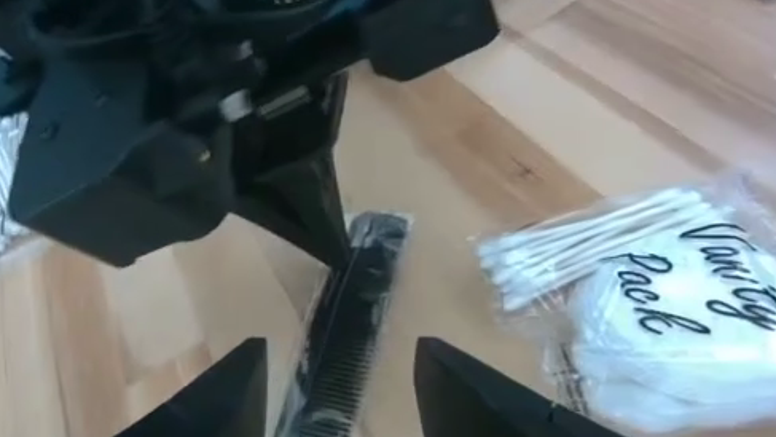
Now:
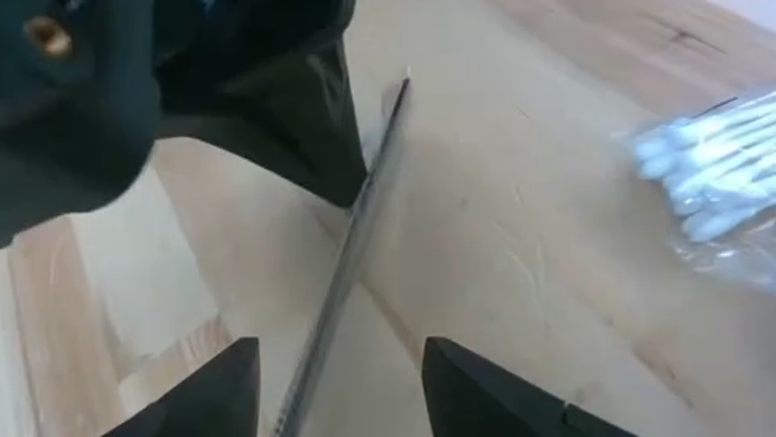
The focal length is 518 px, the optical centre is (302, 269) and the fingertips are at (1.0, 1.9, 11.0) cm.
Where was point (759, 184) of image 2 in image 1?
[541, 277]
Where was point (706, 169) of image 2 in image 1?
[513, 266]
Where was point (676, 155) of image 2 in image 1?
[498, 255]
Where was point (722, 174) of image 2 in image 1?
[521, 270]
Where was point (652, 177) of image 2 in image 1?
[485, 268]
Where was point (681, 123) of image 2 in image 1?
[505, 234]
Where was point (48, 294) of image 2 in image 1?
[77, 319]
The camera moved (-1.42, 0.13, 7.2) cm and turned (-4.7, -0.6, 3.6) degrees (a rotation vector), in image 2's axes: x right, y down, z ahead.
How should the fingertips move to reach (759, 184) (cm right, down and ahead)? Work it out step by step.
In image 1: (541, 277)
Lens distortion: small
Corrected for the turn = (541, 277) rotated by (4.7, 0.6, -3.6) degrees = (547, 219)
Parallax in x = 547 − 759 = -212 px
Pixels from centre = 547 − 302 = 245 px
Depth = (focal length × move right − pixels from centre × move ahead) / parallax = (518 × (-1.42) − 245 × 7.2) / (-212) = (-735.56 − 1764) / (-212) = -2499.56 / (-212) = 11.8 cm
Right of the camera ≈ 10.6 cm
Down from the camera ≈ -2.0 cm
Offset = (right, down, depth) − fingertips = (10.6, -2.0, 11.8) − (1.0, 1.9, 11.0) = (9.6, -3.9, 0.8) cm
Is that point where the fingertips would close? no
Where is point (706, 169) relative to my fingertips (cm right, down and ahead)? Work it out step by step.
In image 1: (513, 266)
Lens distortion: small
Corrected for the turn = (513, 266) rotated by (4.7, 0.6, -3.6) degrees = (518, 210)
Parallax in x = 518 − 706 = -188 px
Pixels from centre = 518 − 302 = 216 px
Depth = (focal length × move right − pixels from centre × move ahead) / parallax = (518 × (-1.42) − 216 × 7.2) / (-188) = (-735.56 − 1555.2) / (-188) = -2290.76 / (-188) = 12.2 cm
Right of the camera ≈ 9.7 cm
Down from the camera ≈ -2.4 cm
Offset = (right, down, depth) − fingertips = (9.7, -2.4, 12.2) − (1.0, 1.9, 11.0) = (8.7, -4.3, 1.2) cm
Is that point where the fingertips would close? no
